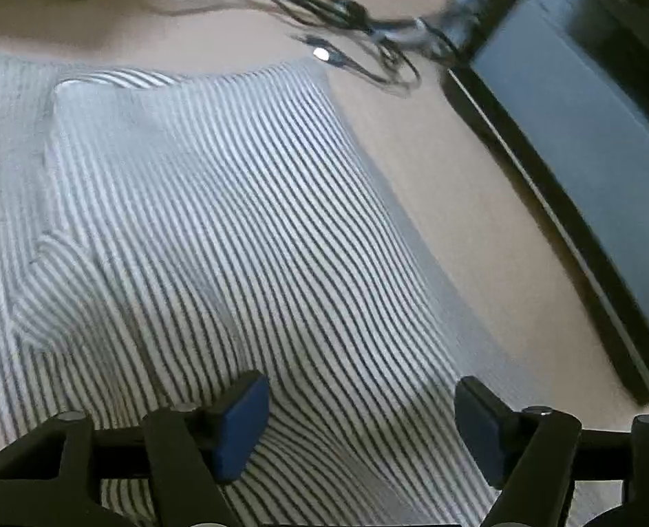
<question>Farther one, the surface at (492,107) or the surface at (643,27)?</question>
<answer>the surface at (492,107)</answer>
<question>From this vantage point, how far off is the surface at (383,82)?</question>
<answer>426 millimetres</answer>
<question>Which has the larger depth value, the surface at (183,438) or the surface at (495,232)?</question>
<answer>the surface at (495,232)</answer>
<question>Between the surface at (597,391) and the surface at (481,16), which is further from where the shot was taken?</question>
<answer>the surface at (481,16)</answer>
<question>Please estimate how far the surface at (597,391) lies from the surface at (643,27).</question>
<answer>271 millimetres</answer>
